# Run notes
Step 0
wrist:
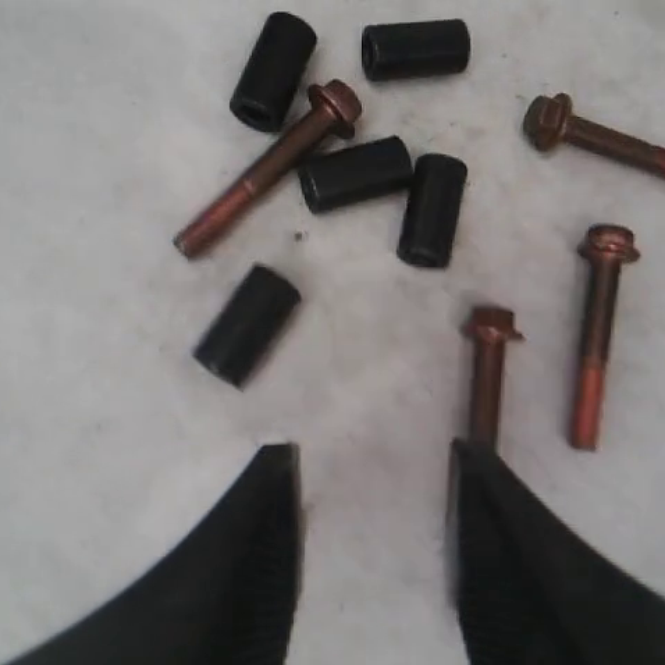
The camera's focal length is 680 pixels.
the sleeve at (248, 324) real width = 1.8 centimetres.
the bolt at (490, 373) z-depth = 21.5 centimetres.
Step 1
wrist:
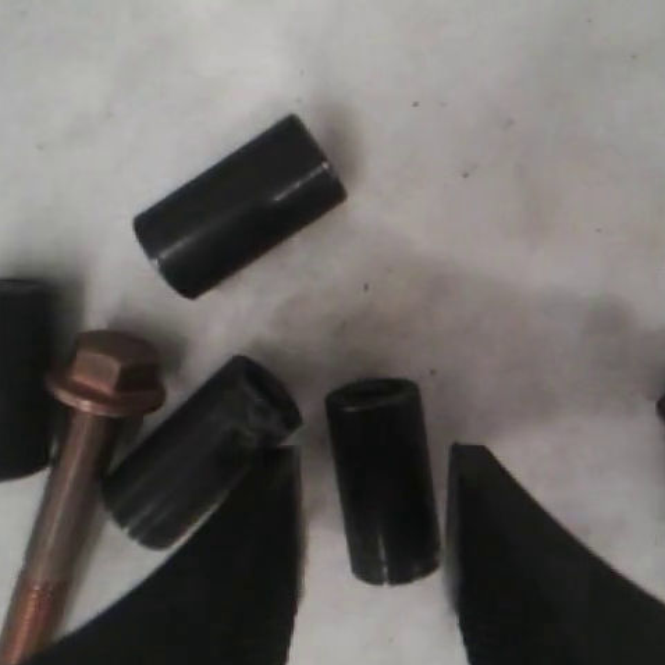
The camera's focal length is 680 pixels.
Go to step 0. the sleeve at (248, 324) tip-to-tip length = 3.4 centimetres.
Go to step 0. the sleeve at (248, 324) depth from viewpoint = 19.6 centimetres.
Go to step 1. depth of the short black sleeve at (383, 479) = 12.1 centimetres.
